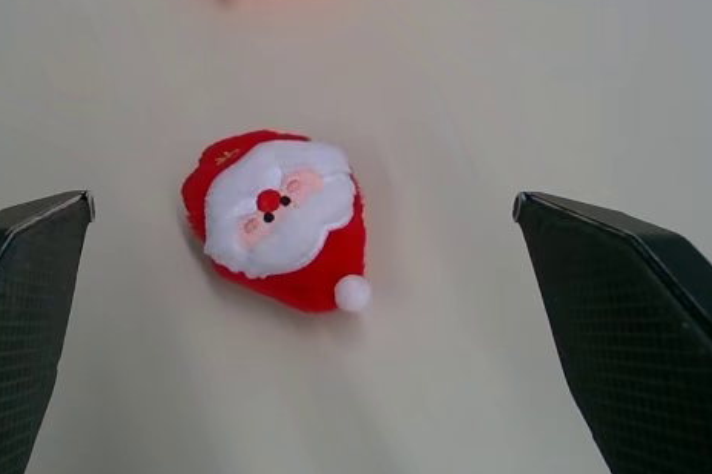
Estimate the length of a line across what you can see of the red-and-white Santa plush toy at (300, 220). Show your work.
True size ≈ 5.7 cm
Opposite edges: (194, 229), (363, 216)
Apparent size = √((363 − 194)² + (229 − 216)²) = 169 px
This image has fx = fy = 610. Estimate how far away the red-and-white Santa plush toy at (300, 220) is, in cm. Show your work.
Depth = focal length × true size / apparent size = 610 × 5.7 / 169 = 20.6 cm
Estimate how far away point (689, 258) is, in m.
0.068
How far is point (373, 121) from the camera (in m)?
0.257
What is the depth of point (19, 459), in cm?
7.3
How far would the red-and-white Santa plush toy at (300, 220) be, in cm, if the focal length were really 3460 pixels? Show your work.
Depth = focal length × true size / apparent size = 3460 × 5.7 / 169 = 116.7 cm
